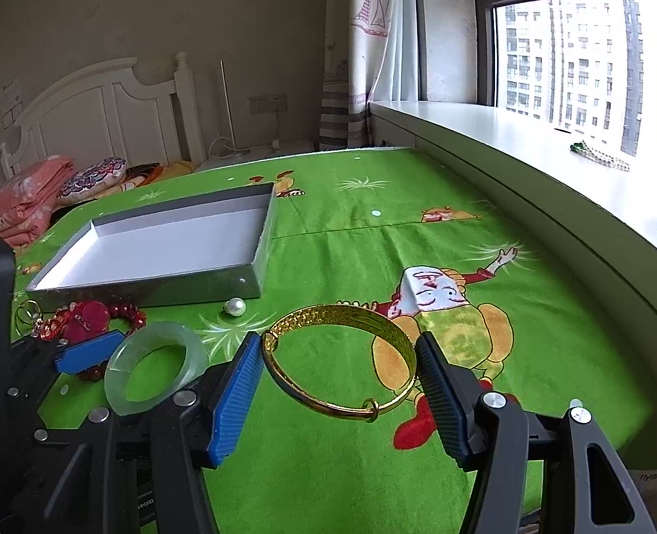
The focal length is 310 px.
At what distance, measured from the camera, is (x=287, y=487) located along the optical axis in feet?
0.396

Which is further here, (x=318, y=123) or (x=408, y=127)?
(x=318, y=123)

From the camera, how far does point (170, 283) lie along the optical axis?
223 mm

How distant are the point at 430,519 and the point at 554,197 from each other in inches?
11.02

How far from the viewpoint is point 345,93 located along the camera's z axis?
1.020 meters

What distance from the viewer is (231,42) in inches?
43.75

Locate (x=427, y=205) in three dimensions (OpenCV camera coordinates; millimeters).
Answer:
(116, -72, 345)

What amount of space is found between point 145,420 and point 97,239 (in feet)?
1.393

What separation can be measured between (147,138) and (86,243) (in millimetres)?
1266

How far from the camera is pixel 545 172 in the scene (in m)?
0.240

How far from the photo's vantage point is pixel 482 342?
179mm

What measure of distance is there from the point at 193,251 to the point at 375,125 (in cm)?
79.0

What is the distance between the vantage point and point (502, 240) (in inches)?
10.69

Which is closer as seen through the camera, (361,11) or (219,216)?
(219,216)

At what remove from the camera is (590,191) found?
20.2cm

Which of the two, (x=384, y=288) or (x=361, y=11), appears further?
(x=361, y=11)

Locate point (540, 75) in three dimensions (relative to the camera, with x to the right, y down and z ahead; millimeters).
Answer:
(632, -575, 635)

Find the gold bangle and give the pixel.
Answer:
(339, 362)
